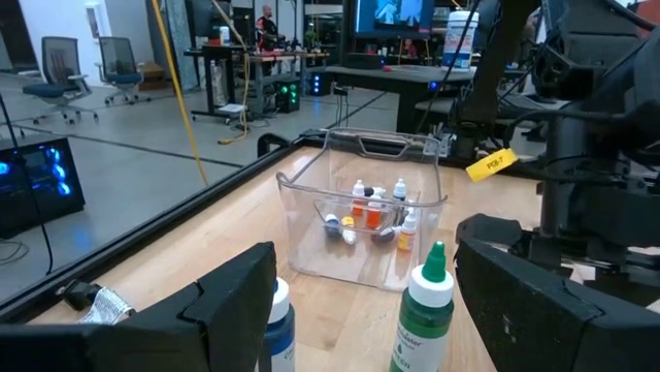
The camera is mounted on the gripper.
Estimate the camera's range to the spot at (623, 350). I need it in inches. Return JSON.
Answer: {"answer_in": 2}
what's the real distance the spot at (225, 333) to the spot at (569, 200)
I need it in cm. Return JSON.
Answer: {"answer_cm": 27}
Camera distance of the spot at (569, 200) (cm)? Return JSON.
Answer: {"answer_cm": 25}
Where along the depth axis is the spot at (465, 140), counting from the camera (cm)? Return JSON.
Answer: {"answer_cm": 71}
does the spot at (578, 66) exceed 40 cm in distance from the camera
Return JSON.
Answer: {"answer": false}
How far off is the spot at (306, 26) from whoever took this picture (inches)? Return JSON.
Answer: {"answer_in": 159}
